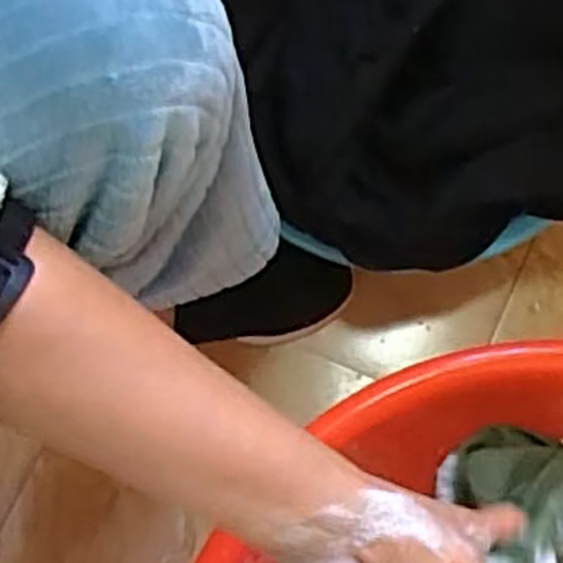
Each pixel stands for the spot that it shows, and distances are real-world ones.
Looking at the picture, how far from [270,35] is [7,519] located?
44.6 cm

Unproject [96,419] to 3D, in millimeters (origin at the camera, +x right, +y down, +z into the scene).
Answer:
(-72, 54, 385)

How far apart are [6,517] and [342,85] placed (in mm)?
447

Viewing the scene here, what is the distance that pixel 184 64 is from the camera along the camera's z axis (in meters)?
0.38

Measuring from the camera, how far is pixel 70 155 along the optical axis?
0.38m

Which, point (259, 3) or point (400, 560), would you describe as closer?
point (400, 560)

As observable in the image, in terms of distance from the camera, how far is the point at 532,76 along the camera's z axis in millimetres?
679

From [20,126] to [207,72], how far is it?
0.247 ft

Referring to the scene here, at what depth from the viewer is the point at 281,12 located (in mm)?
666

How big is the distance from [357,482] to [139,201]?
15.2 cm

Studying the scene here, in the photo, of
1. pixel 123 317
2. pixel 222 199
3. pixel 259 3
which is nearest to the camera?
pixel 123 317

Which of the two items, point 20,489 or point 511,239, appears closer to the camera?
point 511,239

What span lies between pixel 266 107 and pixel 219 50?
0.26 m

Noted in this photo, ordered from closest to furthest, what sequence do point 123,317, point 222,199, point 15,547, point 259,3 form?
point 123,317
point 222,199
point 259,3
point 15,547

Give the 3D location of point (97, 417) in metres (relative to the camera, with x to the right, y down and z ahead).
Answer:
(-0.071, 0.053, 0.385)

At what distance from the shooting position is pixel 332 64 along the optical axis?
0.67 meters

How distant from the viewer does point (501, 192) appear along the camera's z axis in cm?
67.5

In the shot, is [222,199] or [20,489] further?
[20,489]

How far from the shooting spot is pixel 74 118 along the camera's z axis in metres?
0.37

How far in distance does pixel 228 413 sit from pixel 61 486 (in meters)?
0.45

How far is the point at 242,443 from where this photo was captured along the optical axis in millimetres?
402

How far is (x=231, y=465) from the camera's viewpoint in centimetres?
40.1

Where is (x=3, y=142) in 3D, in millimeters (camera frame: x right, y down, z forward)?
(-105, -53, 374)
